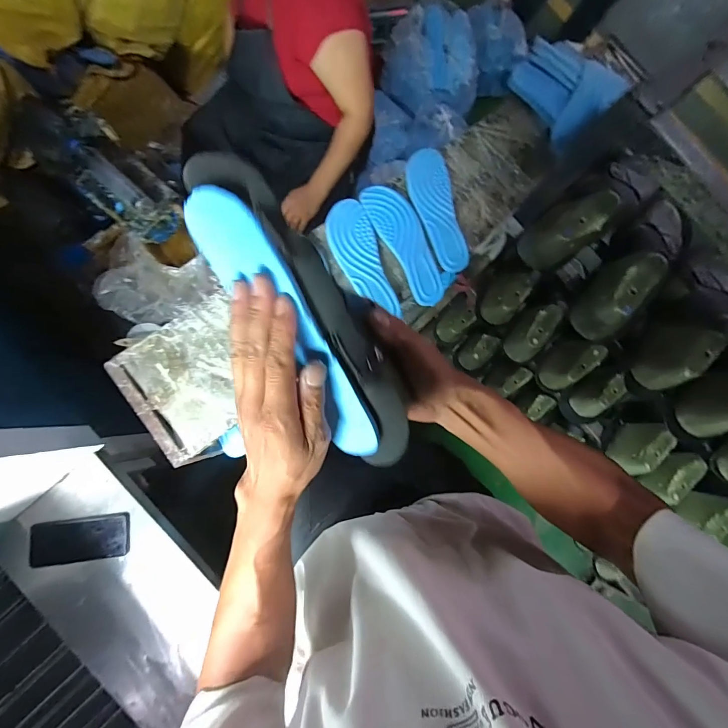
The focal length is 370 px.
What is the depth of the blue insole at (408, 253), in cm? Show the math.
Edges: (373, 185), (440, 300)
True span parallel to the image plane ≈ 23.7 cm
Apparent span = √((440 - 373)² + (300 - 185)²) = 133 px
Depth = focal length × true span / apparent span = 370 × 23.7 / 133 = 65.9 cm
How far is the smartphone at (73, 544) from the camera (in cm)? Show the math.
Edges: (29, 546), (130, 534)
True span parallel to the image plane ≈ 18.5 cm
Apparent span = √((130 - 29)² + (546 - 534)²) = 102 px
Depth = focal length × true span / apparent span = 370 × 18.5 / 102 = 67.1 cm
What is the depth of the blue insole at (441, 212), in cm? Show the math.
Edges: (421, 149), (453, 274)
True span parallel to the image plane ≈ 23.9 cm
Apparent span = √((453 - 421)² + (274 - 149)²) = 129 px
Depth = focal length × true span / apparent span = 370 × 23.9 / 129 = 68.6 cm
